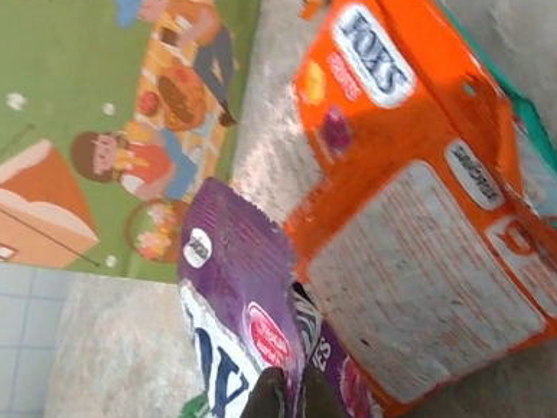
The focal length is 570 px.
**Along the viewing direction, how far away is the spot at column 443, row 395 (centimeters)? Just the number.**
20.4

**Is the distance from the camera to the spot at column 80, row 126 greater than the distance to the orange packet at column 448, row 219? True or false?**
True.

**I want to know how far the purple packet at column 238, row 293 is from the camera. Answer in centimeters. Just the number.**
12.6

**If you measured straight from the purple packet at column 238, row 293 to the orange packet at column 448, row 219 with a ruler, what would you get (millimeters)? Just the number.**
68

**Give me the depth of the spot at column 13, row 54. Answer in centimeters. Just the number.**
29.2

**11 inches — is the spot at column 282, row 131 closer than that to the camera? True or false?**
True.

